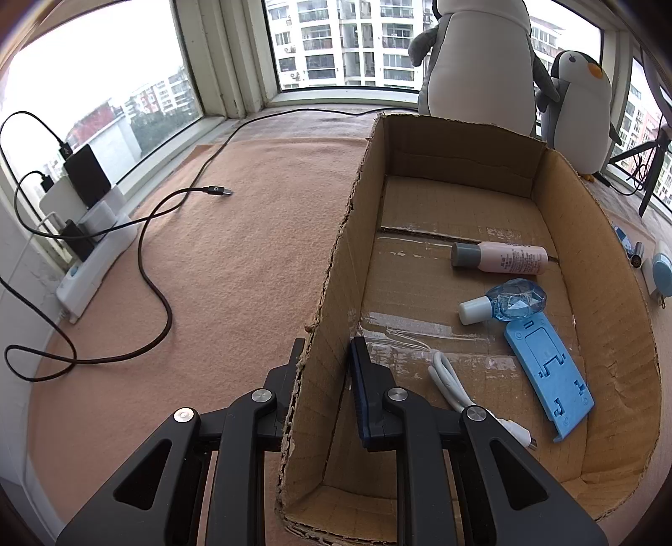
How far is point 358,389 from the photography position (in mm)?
87

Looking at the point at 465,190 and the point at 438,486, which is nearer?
the point at 438,486

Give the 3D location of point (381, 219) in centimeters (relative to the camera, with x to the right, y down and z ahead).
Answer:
(3.8, -4.5, 18.8)

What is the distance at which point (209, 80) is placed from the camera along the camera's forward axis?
333mm

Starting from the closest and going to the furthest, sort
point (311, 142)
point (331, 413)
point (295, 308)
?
point (331, 413)
point (295, 308)
point (311, 142)

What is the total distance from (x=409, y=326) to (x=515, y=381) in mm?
70

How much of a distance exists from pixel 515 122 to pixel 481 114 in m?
0.05

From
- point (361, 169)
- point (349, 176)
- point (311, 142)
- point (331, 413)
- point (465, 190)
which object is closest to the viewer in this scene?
point (331, 413)

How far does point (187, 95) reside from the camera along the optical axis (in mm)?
329

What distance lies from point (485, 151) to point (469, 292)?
0.450 feet

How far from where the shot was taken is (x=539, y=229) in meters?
0.17

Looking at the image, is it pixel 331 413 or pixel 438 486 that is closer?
pixel 438 486

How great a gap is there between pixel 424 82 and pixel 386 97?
121mm

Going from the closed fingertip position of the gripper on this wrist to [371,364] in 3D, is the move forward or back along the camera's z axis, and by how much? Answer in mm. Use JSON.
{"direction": "back", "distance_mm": 33}

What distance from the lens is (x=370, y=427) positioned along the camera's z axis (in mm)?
69

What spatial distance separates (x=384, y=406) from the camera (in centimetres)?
7.6

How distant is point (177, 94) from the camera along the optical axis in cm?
30.9

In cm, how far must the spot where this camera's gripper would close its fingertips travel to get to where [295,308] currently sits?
3.7

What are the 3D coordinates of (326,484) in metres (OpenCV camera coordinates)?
(-0.002, 0.094, 0.092)

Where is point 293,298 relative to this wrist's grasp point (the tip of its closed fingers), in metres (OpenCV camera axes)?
(-0.023, -0.023, 0.029)

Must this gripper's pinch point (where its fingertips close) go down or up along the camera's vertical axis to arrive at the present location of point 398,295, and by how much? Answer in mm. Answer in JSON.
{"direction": "up", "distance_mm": 25}

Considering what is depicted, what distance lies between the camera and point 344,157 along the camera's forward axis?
0.26 metres

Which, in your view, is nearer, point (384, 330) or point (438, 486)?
point (438, 486)

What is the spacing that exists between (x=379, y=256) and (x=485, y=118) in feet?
0.84

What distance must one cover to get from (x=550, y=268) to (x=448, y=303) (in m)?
0.10

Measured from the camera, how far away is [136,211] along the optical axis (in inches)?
10.07

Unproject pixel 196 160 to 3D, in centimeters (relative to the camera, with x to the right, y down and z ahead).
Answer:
(-19.5, -17.3, 31.1)
